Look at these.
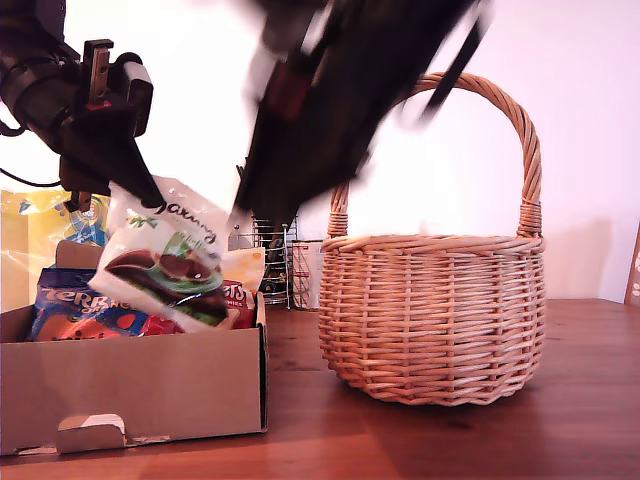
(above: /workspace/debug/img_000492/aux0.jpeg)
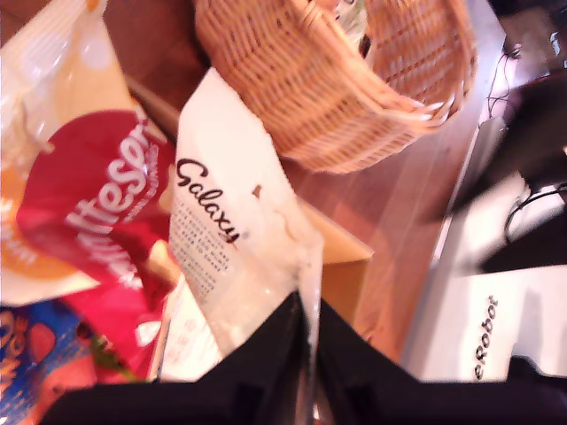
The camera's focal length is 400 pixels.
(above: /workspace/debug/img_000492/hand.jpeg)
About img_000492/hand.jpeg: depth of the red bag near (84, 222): 17.3 cm
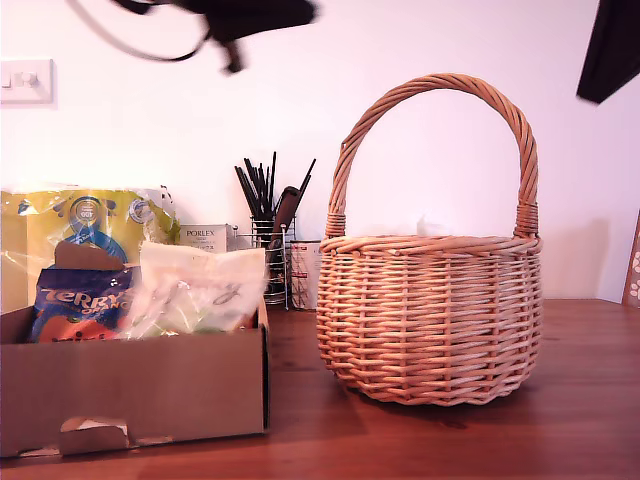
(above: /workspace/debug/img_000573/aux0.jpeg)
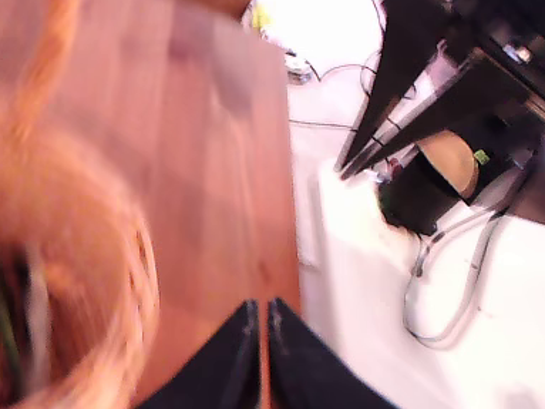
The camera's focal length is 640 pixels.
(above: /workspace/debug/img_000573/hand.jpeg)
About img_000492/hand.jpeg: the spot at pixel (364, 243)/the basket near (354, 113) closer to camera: the basket near (354, 113)
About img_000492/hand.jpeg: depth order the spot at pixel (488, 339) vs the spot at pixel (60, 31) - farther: the spot at pixel (488, 339)
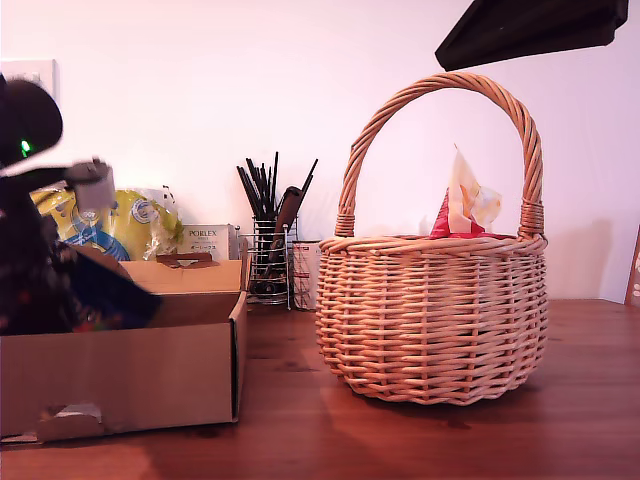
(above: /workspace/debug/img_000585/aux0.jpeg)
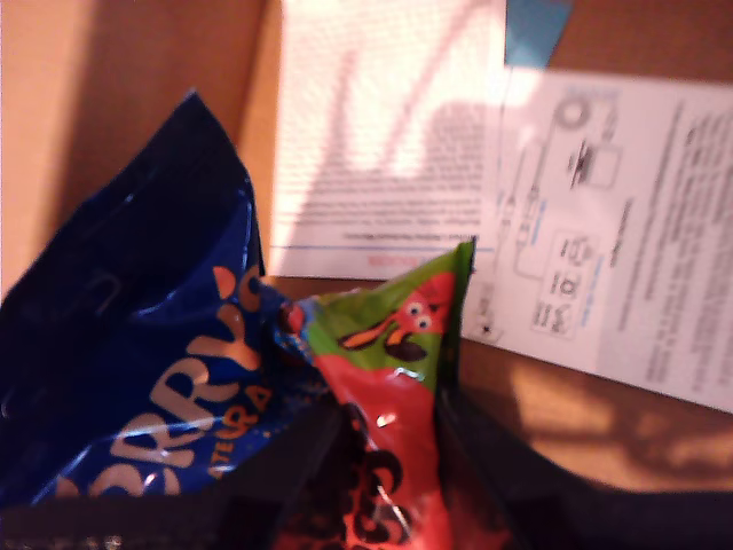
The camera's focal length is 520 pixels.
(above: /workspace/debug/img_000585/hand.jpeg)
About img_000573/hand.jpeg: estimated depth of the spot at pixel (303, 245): 53.8 cm
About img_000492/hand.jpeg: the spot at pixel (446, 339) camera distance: 41.1 cm
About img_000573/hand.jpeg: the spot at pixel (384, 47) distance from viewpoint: 29.0 cm
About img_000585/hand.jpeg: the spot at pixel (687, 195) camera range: 13.0 cm
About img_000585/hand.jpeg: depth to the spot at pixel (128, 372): 10.2 cm
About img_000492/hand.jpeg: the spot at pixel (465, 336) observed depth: 42.5 cm
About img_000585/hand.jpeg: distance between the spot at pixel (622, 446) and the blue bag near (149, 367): 11.5 cm
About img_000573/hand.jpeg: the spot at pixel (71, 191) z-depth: 33.3 cm
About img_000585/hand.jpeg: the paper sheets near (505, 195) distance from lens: 14.6 cm
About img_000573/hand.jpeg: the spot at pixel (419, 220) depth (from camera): 57.4 cm
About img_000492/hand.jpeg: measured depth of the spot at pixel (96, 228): 17.7 cm
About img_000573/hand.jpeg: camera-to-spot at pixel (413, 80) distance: 28.9 cm
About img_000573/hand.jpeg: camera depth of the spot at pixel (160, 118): 55.3 cm
